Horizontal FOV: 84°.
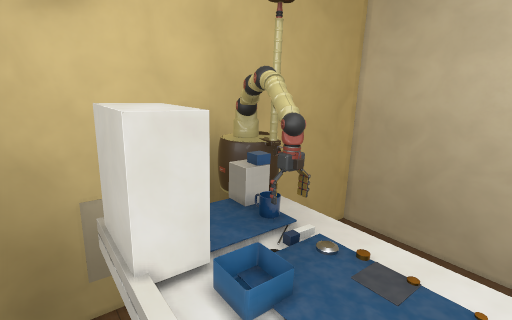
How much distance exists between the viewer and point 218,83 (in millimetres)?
1916

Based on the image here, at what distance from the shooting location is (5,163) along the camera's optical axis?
132.2cm

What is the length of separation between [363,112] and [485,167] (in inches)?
44.09

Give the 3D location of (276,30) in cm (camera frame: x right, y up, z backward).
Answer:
(10.8, 68.3, -149.6)

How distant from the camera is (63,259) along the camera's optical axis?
155.6cm

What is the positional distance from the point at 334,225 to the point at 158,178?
775mm

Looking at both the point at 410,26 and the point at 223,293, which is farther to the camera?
the point at 410,26

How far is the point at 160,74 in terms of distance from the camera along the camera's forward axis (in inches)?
65.77

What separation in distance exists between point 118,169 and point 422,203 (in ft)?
8.593

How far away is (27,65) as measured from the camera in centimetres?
129.9

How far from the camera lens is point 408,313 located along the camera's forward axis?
2.299 feet

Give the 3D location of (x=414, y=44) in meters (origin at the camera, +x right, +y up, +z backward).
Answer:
(1.363, 0.993, -2.440)

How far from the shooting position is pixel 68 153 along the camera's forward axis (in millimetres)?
1468

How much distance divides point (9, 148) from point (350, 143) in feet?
9.025

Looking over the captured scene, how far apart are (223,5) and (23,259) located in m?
1.827

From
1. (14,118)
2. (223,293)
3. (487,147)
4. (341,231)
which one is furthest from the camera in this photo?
(487,147)

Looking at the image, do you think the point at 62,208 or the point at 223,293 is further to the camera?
the point at 62,208

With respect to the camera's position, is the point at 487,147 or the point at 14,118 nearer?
the point at 14,118

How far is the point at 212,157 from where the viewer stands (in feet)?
6.585

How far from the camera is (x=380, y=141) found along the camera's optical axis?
2785mm

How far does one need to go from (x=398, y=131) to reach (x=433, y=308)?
220.1cm

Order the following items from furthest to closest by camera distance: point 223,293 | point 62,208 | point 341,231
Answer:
1. point 62,208
2. point 341,231
3. point 223,293

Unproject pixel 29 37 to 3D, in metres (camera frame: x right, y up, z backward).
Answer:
(-1.025, 0.554, -1.284)
